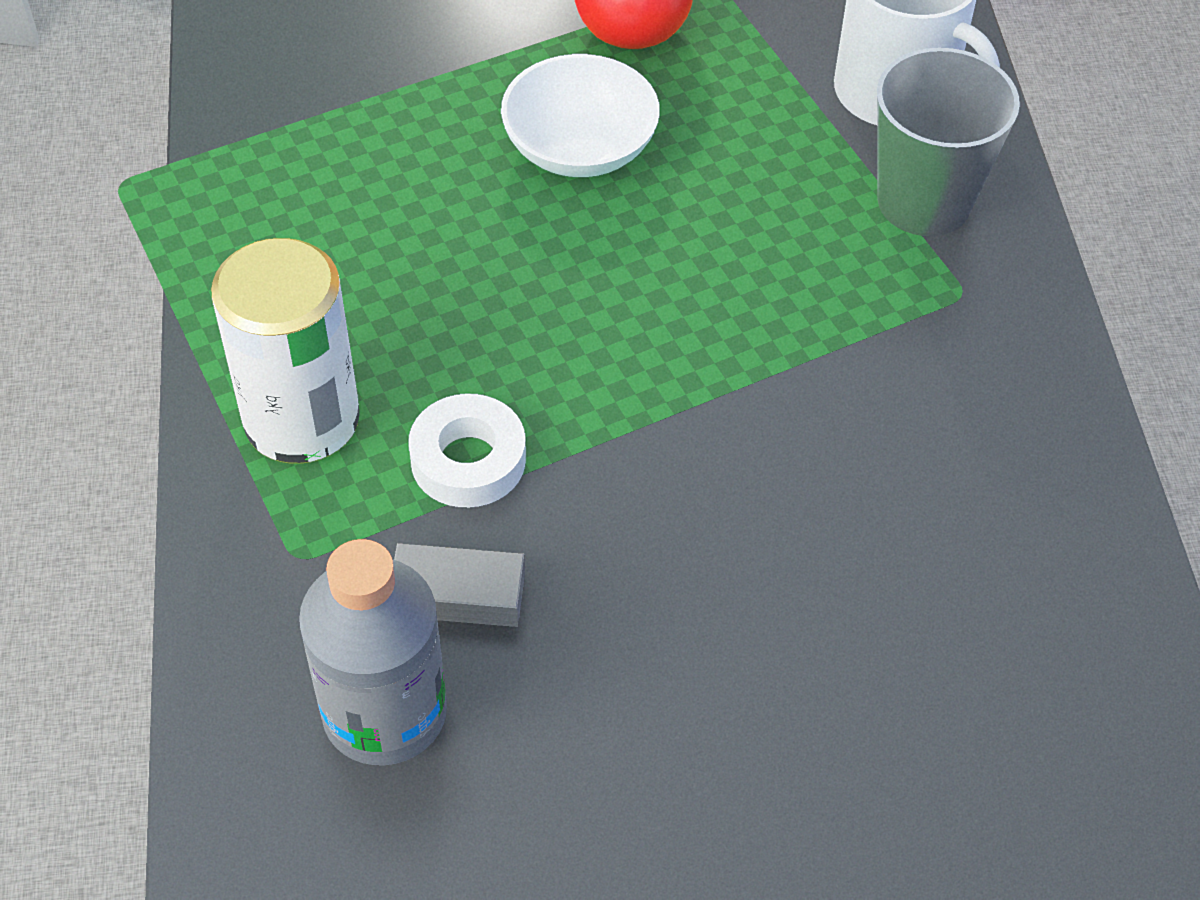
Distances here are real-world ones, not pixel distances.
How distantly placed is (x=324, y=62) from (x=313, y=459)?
1.081 feet

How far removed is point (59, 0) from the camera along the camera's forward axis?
96.35 inches

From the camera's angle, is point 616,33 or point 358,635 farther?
point 616,33

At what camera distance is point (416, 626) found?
33.79 inches

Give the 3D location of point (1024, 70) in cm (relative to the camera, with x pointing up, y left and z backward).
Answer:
(49.3, -55.2, -239.4)

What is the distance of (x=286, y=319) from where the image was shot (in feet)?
3.08

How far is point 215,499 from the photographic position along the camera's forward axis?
1022mm

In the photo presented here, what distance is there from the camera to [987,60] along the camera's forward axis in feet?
3.63

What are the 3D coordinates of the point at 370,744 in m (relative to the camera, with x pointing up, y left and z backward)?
(-0.146, 0.113, -0.910)

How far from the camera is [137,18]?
2429 mm

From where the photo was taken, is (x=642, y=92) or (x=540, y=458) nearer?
(x=540, y=458)

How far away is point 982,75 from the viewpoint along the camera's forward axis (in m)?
1.11

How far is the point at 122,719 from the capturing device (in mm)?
1831

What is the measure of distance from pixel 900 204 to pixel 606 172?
182mm

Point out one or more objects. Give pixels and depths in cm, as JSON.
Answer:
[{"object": "cup", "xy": [945, 113], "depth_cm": 114.1}, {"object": "can", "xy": [287, 349], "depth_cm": 95.0}]

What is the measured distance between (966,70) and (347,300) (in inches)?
15.71

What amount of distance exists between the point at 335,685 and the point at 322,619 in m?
0.04

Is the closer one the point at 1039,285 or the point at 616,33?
the point at 1039,285
